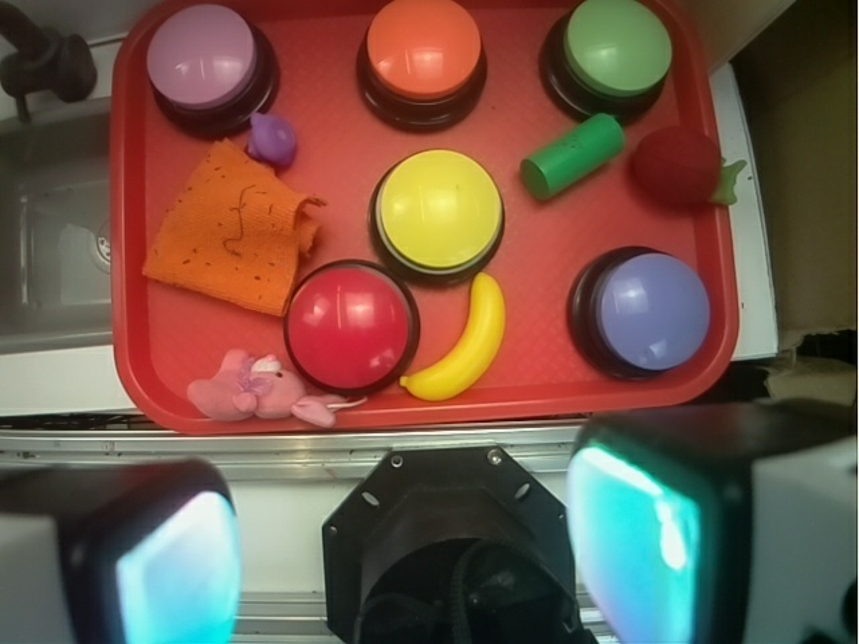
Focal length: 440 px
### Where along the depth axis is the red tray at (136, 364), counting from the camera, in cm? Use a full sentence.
In this image, the depth of the red tray at (136, 364) is roughly 28.0 cm.

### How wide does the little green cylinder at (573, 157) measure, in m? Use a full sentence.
The real-world width of the little green cylinder at (573, 157) is close to 0.029 m.

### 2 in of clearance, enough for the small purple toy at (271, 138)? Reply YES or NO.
YES

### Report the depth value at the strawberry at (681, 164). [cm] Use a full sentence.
The camera is separated from the strawberry at (681, 164) by 26.4 cm.

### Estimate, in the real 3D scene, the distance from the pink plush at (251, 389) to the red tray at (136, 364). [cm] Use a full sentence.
A string stretched from the pink plush at (251, 389) to the red tray at (136, 364) would measure 8.5 cm.

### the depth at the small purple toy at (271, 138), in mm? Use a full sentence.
The z-distance from the camera to the small purple toy at (271, 138) is 282 mm.

